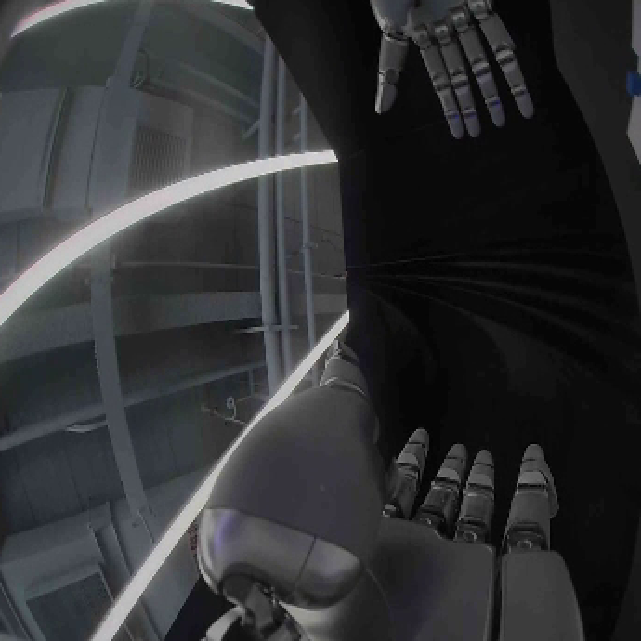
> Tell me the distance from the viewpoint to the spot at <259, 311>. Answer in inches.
I'd estimate 95.7 in.
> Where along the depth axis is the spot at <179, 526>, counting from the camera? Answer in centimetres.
The camera is 110.5 cm from the spot at <179, 526>.
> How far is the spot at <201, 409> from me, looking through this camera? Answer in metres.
Close to 2.229 m.
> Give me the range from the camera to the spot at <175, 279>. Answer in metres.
Looks like 2.051 m.
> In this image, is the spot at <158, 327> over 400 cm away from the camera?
no
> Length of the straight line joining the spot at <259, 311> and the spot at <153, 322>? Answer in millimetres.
~970 mm
